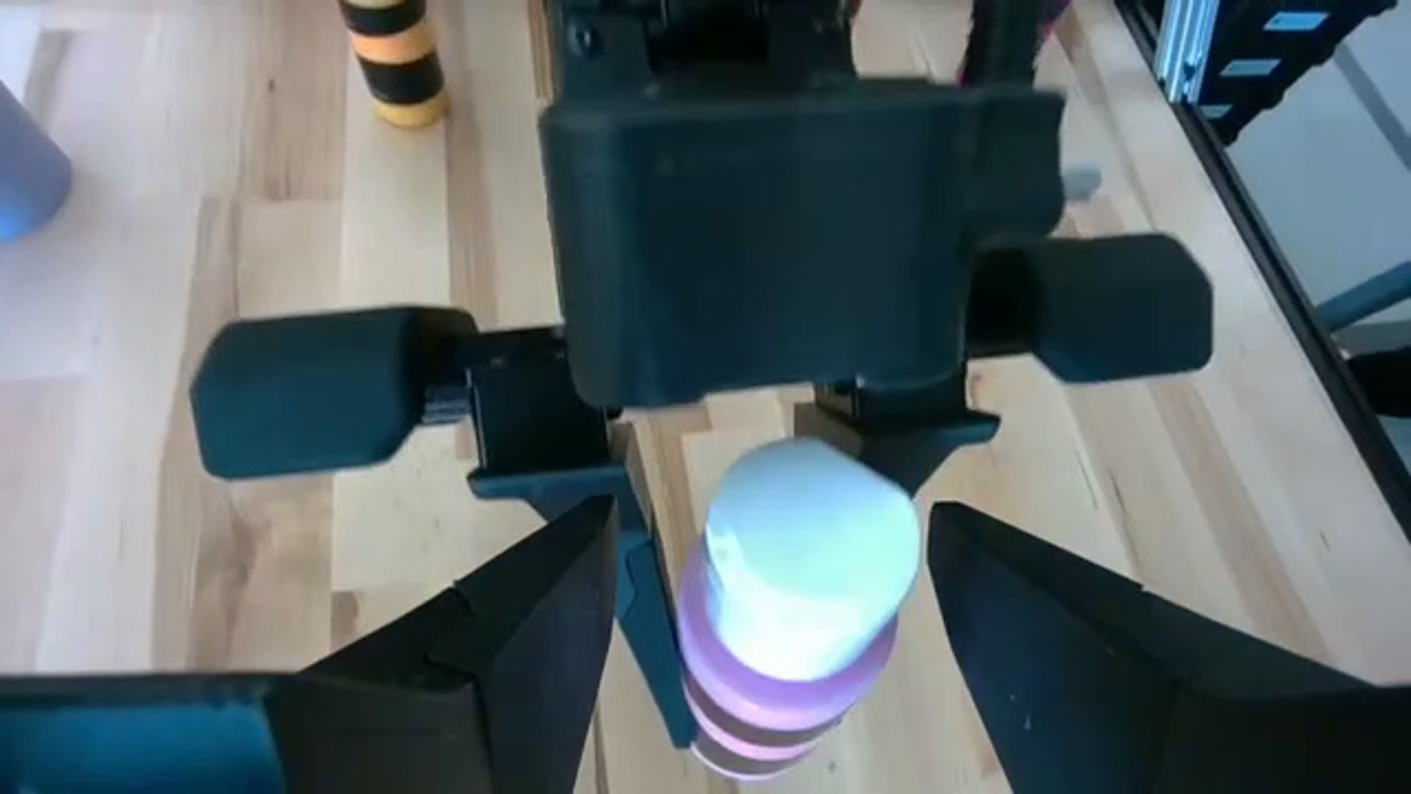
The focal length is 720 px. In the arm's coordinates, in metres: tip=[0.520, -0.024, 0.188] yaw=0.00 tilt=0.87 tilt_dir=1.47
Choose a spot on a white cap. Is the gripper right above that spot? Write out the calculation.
White cap: at (808, 541)
Going straight down, the gripper lands at: (777, 528)
Error right in the picture ≈ 0.000 m
Error up in the picture ≈ -0.009 m
Picture right, in the arm's axes = (cos(yaw), sin(yaw)) = (cos(0.00), sin(0.00)) = (1.000, 0.000)
Picture up, in the arm's axes = (-sin(yaw), cos(yaw)) = (0.000, 1.000)
Move = error right * picture right + error up * picture up = 0.000 * (1.000, 0.000) + (-0.009) * (0.000, 1.000) = (0.000, -0.009) m
New position = tip + move = (0.520, -0.024) + (0.000, -0.009) = (0.520, -0.033) m
Length of the move = sqrt(0.000^2 + (-0.009)^2) = 0.009 m
Lined up (within 0.02 m)? 0.009 < 0.02, so yes
